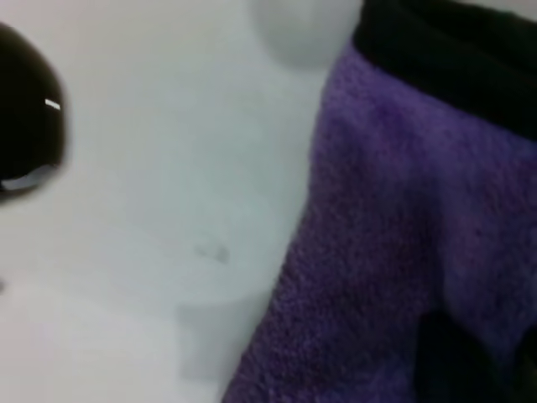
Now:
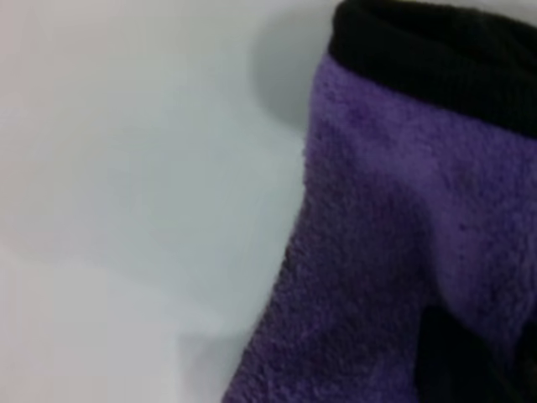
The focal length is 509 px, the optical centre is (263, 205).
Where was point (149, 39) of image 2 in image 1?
out of view
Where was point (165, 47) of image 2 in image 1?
out of view
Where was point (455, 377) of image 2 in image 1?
on the gripper
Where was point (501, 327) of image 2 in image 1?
on the gripper
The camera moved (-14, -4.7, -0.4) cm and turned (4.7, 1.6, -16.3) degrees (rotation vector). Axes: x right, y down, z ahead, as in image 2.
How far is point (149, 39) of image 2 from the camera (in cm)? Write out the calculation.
In image 1: out of view, so can't triangulate
Depth by eye ~ 12.7 cm
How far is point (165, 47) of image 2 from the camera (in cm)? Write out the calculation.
In image 1: out of view, so can't triangulate
Depth by eye ~ 12.6 cm
